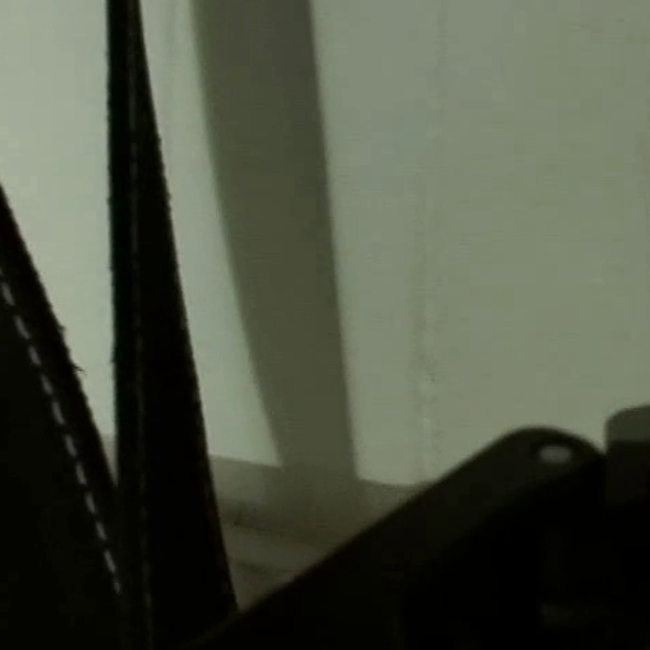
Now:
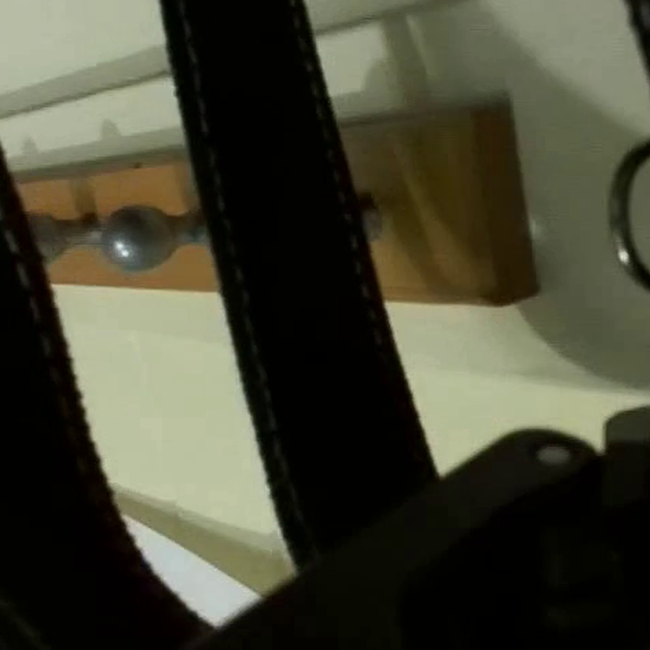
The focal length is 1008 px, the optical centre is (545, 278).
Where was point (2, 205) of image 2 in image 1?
moved
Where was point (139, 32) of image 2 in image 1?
out of view
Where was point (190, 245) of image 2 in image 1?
out of view
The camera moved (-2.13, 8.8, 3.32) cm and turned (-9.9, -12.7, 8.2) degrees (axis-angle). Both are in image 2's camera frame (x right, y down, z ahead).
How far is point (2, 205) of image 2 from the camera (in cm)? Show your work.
Match in image 1: it moved, so can't triangulate
Depth by eye ~ 12.6 cm
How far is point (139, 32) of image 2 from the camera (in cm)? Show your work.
Match in image 1: out of view, so can't triangulate
Depth by eye ~ 37.1 cm
